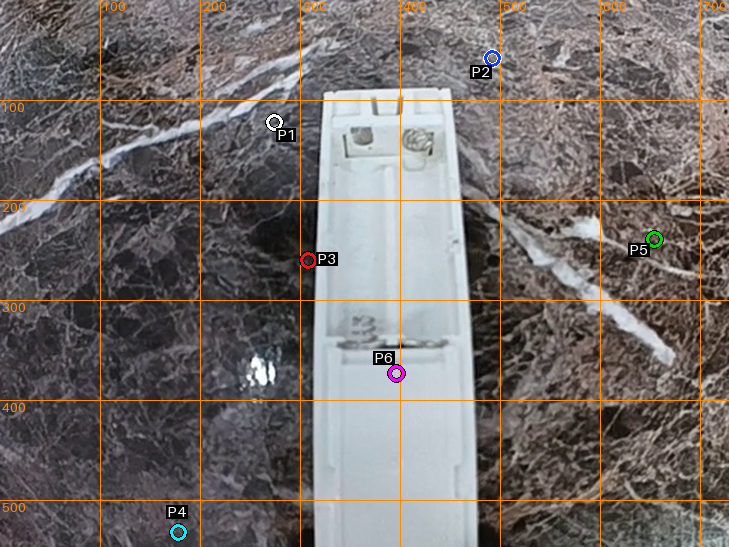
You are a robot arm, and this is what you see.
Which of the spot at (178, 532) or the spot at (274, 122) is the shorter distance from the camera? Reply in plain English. Of the spot at (178, 532) and the spot at (274, 122), the shallower in depth is the spot at (178, 532).
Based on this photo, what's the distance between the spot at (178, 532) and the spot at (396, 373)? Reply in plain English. The distance separating the spot at (178, 532) and the spot at (396, 373) is roughly 8.1 cm.
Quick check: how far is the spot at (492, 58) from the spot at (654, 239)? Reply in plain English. The distance separating the spot at (492, 58) and the spot at (654, 239) is roughly 7.0 cm.
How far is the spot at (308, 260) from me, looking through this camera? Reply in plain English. Along the camera's viewing axis, the spot at (308, 260) is 12.4 cm out.
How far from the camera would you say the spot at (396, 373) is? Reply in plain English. The spot at (396, 373) appears at a camera distance of 8.5 cm.
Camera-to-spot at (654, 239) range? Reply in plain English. The photo places the spot at (654, 239) at a depth of 11.4 cm.
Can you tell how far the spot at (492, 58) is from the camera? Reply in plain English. The distance from the camera to the spot at (492, 58) is 13.1 cm.
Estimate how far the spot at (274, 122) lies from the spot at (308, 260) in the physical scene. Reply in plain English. The estimated distance from the spot at (274, 122) to the spot at (308, 260) is 4.3 cm.
